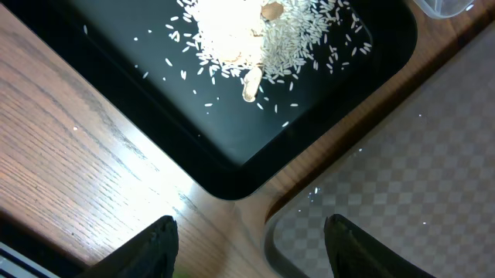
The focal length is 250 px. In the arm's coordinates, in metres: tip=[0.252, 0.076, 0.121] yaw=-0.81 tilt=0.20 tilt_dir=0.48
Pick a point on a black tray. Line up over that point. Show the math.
Black tray: at (230, 146)
Spot straight below the gripper: (240, 139)
Offset right in the image ≈ -0.009 m
Offset up in the image ≈ -0.007 m
Image right, in the arm's axes = (cos(yaw), sin(yaw)) = (cos(-0.81), sin(-0.81)) = (0.689, -0.724)
Image up, in the arm's axes = (-sin(yaw), cos(yaw)) = (0.724, 0.689)
Move = offset right * image right + offset up * image up = -0.009 * (0.689, -0.724) + (-0.007) * (0.724, 0.689) = (-0.011, 0.002) m
Target = tip + move = (0.252, 0.076) + (-0.011, 0.002) = (0.241, 0.078) m
Length of the move = sqrt((-0.011)^2 + 0.002^2) = 0.011 m
Lined up before the move (within 0.02 m)? 0.011 < 0.02, so yes
